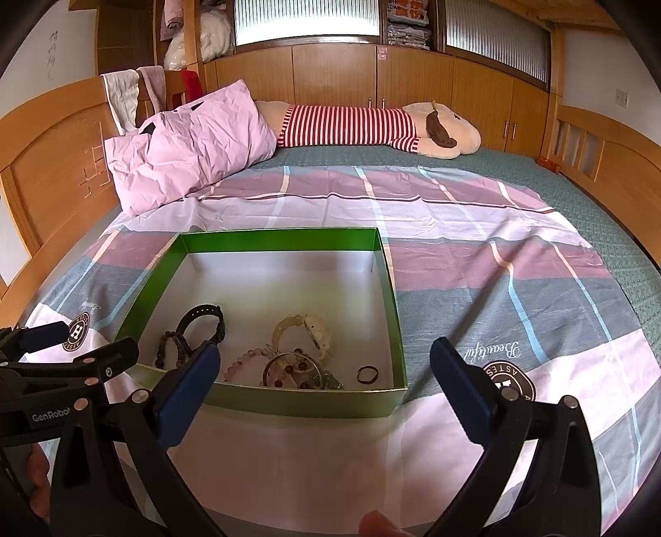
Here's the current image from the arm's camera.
Of the spot at (352, 414) and the spot at (155, 361), the one with the larger depth is the spot at (155, 361).
The 3D distance between the spot at (239, 113) and the spot at (173, 137) comes to twenty-four centimetres.
The spot at (173, 137) lies at roughly fifty-three centimetres from the camera.
The camera's distance to the spot at (239, 113) comes out to sixty-six centimetres.
distance from the spot at (446, 408) to the spot at (352, 414) is roughly ten centimetres
